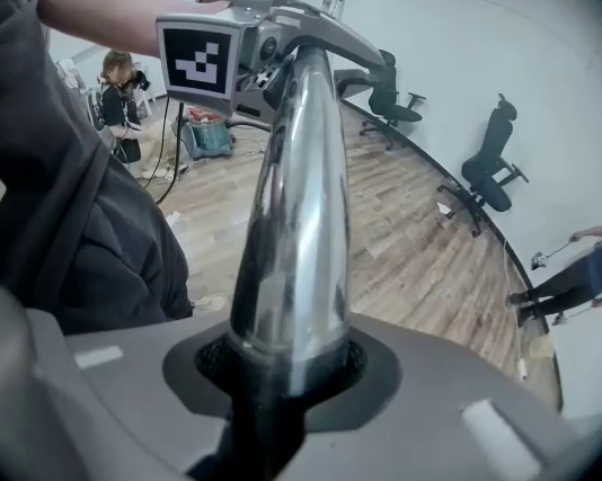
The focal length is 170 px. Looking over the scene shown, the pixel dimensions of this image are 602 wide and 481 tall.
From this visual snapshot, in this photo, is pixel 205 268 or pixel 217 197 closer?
pixel 205 268

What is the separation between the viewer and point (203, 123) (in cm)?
95.5

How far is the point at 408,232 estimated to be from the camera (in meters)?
1.178

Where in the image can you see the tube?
(292, 201)

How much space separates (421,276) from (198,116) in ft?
6.242

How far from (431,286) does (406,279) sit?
0.212m

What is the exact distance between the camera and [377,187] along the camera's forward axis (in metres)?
1.364

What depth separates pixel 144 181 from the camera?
102.2cm

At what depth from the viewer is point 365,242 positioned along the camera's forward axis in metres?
1.076

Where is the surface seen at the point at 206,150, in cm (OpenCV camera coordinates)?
(-76.8, -73.6, 116.6)

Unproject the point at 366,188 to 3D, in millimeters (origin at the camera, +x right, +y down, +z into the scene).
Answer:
(547, -416, 1331)

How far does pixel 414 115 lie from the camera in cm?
147.7

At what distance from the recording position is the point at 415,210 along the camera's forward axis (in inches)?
51.73

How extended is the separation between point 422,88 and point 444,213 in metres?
1.519

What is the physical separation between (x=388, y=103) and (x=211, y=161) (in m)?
2.018

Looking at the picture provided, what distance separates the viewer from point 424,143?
1.747m

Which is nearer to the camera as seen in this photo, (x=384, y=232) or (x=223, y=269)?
(x=223, y=269)

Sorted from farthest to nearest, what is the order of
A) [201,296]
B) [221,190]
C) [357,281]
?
[221,190], [357,281], [201,296]
